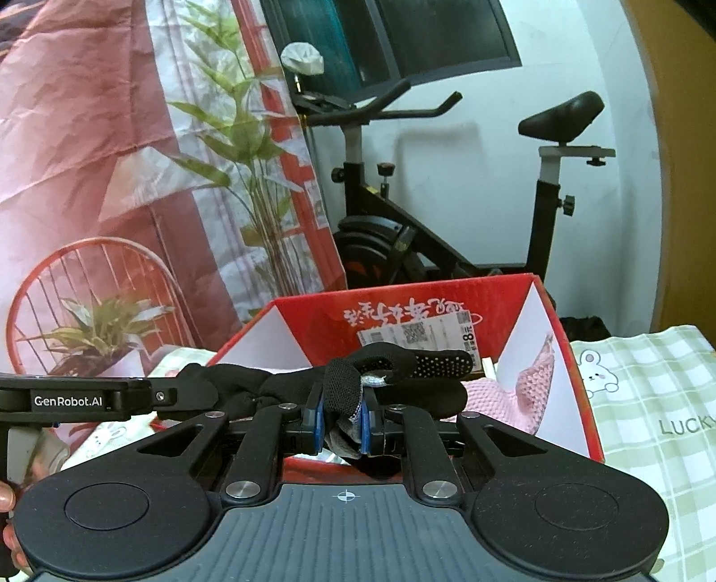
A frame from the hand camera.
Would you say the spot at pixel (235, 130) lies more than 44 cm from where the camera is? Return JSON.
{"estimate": true}
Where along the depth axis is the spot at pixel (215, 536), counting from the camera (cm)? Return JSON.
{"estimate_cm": 4.3}
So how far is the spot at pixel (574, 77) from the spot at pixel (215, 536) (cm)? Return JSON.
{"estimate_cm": 121.3}
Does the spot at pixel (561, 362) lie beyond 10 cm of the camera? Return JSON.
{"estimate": true}
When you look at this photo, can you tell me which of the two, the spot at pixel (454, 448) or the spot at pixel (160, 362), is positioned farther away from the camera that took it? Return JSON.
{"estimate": "spot at pixel (160, 362)"}
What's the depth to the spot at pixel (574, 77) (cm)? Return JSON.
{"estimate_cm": 63.9}
